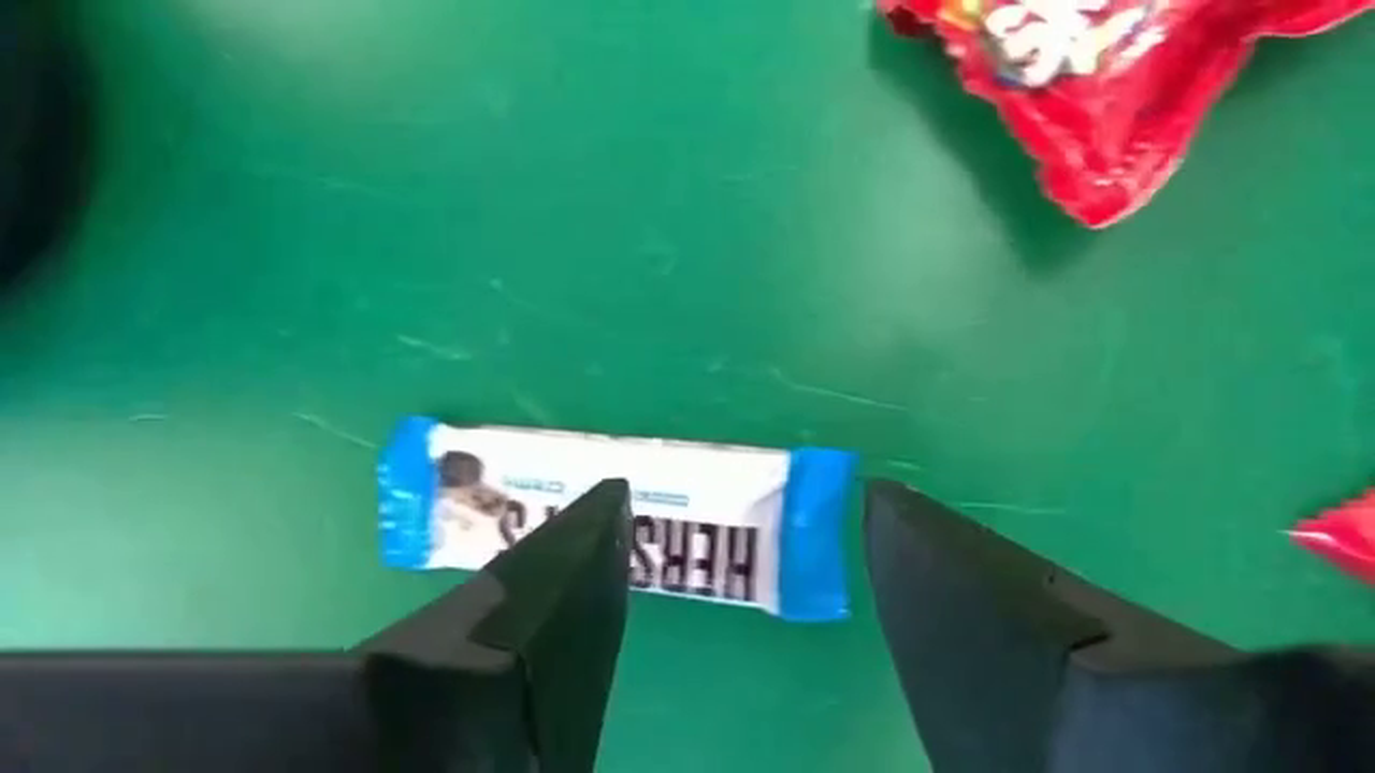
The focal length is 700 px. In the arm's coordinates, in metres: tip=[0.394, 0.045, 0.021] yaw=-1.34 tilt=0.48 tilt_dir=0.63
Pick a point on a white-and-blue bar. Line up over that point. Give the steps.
White-and-blue bar: at (710, 535)
Where the gripper would land: (772, 502)
Offset right in the image ≈ -0.013 m
Offset up in the image ≈ -0.006 m
Image right, in the arm's axes = (cos(yaw), sin(yaw)) = (cos(-1.34), sin(-1.34)) = (0.229, -0.973)
Image up, in the arm's axes = (-sin(yaw), cos(yaw)) = (0.973, 0.229)
Move = offset right * image right + offset up * image up = -0.013 * (0.229, -0.973) + (-0.006) * (0.973, 0.229) = (-0.009, 0.011) m
Goal = tip + move = (0.394, 0.045) + (-0.009, 0.011) = (0.385, 0.056) m
Length of the move = sqrt((-0.009)^2 + 0.011^2) = 0.014 m
Lined up to begin with (within 0.02 m)? 0.014 < 0.02, so yes
